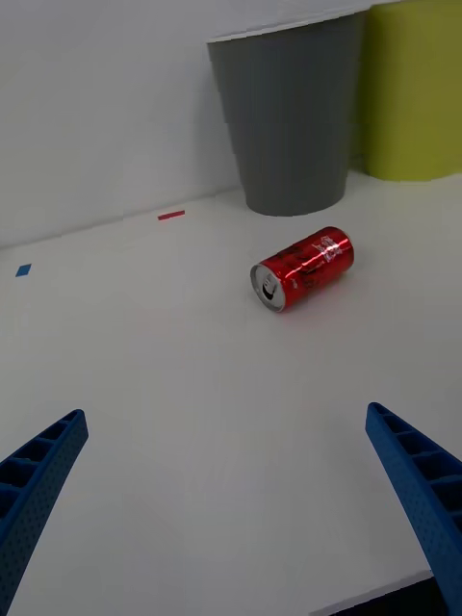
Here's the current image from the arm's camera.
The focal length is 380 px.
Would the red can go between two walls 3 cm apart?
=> No
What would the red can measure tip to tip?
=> 10.9 cm
